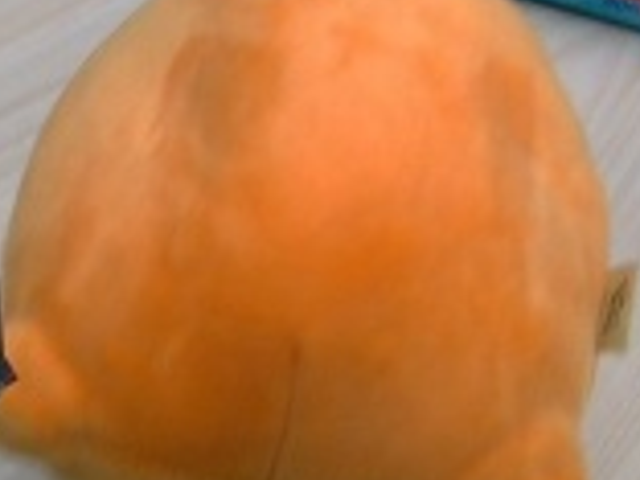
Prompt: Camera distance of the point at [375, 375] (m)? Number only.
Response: 0.144

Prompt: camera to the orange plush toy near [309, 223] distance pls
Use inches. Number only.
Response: 5.6

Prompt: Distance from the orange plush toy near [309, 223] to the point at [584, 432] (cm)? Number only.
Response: 12.5

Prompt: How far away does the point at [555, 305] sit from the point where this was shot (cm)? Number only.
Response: 16.1

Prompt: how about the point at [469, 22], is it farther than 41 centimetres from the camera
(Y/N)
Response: N.

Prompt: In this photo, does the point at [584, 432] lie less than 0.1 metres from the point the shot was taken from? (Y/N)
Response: N.

